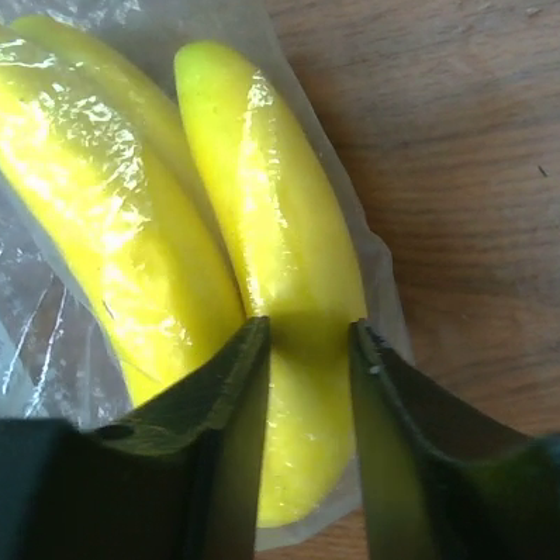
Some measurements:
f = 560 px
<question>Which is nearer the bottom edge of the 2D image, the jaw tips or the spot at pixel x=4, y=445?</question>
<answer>the spot at pixel x=4, y=445</answer>
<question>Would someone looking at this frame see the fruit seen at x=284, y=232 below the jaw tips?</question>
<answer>no</answer>
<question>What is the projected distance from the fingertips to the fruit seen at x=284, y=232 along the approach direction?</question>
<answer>1.4 cm</answer>
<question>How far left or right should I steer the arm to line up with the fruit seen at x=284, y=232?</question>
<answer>left by 0.6 cm</answer>
